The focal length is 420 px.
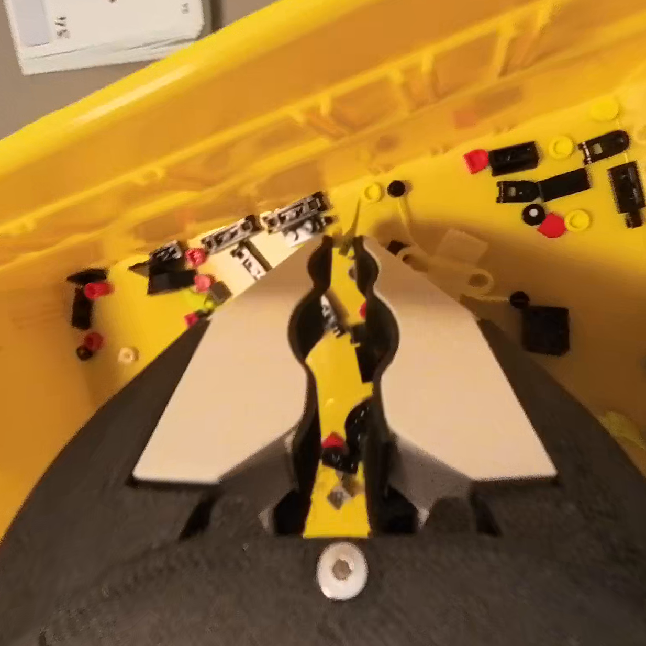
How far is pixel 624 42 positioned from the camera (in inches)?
3.74

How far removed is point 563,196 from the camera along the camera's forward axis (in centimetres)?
14.2

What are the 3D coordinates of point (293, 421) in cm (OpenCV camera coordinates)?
(-0.5, 1.6, 7.5)

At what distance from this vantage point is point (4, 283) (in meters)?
0.19

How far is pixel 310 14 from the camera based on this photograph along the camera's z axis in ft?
0.21

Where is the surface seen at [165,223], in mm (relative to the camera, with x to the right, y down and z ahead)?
(-58, -39, 158)

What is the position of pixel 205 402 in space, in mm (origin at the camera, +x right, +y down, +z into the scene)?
(-21, 14, 79)

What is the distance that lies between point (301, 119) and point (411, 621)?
9.5 centimetres

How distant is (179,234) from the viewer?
0.588 ft

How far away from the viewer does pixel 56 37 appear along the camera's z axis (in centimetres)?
18.6

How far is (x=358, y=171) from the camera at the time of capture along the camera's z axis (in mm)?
152

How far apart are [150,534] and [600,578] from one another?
0.06m

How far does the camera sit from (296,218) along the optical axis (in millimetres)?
171

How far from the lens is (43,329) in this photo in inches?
8.49
